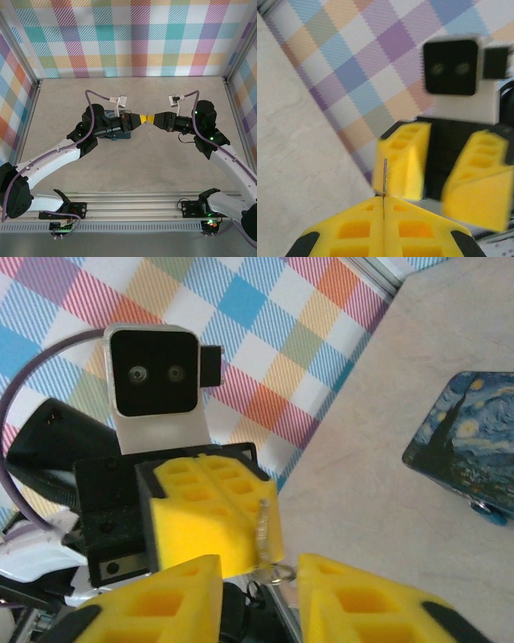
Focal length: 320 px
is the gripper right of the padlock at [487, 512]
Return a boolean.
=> false
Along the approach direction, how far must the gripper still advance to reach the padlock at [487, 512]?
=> Something like 8 inches.
